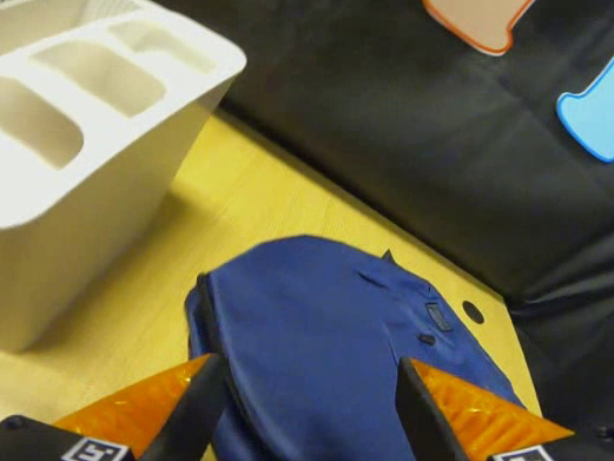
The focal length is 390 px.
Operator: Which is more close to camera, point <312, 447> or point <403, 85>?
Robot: point <312, 447>
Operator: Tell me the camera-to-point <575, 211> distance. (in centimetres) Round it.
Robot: 54 centimetres
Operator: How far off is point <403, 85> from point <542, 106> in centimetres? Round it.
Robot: 22 centimetres
